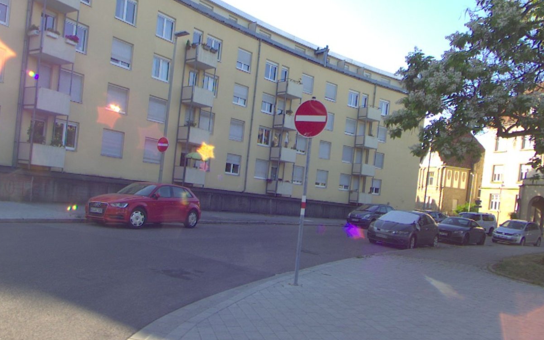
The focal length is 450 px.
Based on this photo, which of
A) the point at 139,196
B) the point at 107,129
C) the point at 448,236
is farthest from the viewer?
the point at 107,129

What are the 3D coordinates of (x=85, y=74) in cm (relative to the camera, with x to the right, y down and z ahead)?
(-1099, -540, 2645)

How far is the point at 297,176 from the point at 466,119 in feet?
102

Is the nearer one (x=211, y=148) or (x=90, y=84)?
(x=90, y=84)

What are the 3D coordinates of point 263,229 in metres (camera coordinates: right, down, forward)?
(-0.37, 2.41, 18.77)

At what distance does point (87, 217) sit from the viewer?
1289 centimetres

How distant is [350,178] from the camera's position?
46.3m

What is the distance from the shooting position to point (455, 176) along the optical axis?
73966 mm

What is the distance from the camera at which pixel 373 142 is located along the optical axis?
45.9 m

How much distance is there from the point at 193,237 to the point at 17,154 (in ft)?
51.5

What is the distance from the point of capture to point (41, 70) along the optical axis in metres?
24.4

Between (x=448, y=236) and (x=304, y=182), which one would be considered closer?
(x=448, y=236)

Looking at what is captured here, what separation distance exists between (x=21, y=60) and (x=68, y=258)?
19692 millimetres

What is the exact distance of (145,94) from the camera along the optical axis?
98.5 ft

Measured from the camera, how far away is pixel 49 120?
81.2ft

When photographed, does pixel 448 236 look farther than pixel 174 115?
No

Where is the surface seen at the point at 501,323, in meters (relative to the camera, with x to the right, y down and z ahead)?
(3.13, 2.02, 6.07)

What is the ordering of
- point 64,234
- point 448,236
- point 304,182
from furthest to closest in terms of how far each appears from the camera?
point 304,182, point 448,236, point 64,234

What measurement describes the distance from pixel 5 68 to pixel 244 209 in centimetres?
1442

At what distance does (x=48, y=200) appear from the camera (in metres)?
16.5

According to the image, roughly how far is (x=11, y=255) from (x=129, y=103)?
23166mm

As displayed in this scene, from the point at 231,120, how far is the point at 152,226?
73.3 feet

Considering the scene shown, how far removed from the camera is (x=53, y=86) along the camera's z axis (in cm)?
2485
